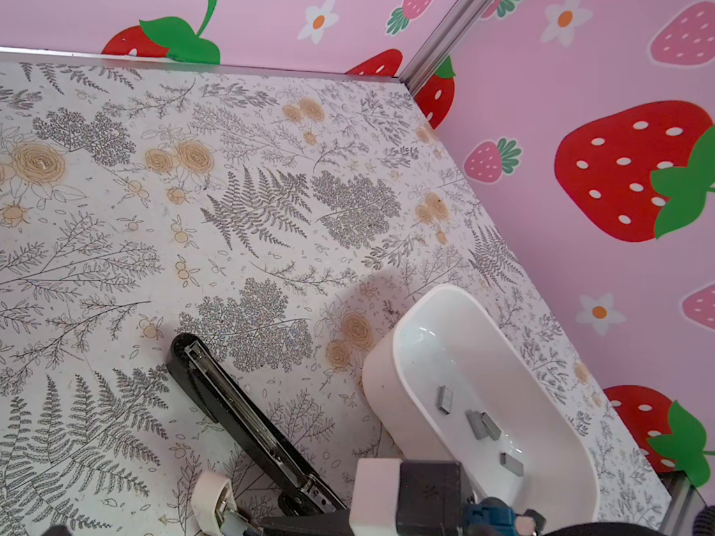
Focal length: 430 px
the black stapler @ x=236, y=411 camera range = 30.1 cm
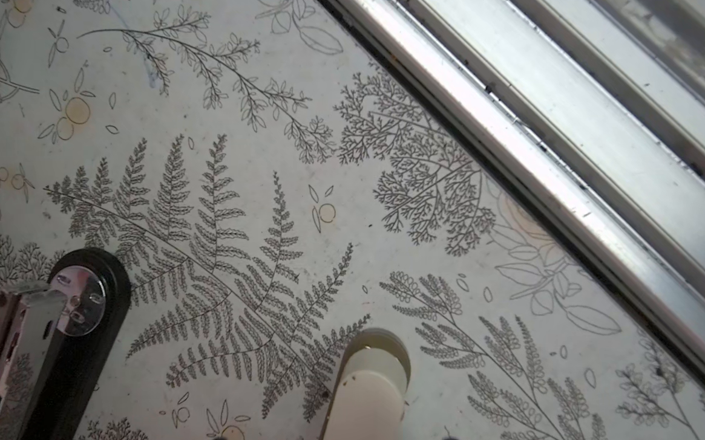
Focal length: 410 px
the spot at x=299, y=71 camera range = 17.4 cm
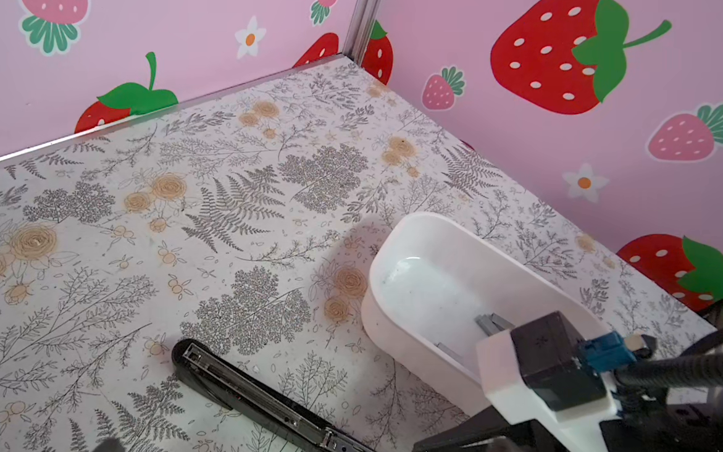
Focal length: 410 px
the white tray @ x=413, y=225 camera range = 47.7 cm
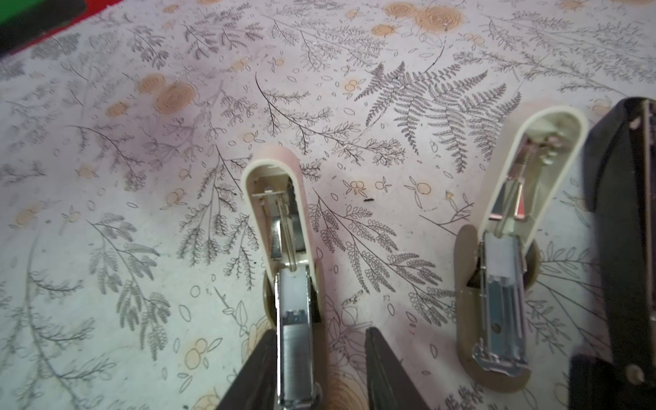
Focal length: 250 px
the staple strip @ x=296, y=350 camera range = 10.8 cm
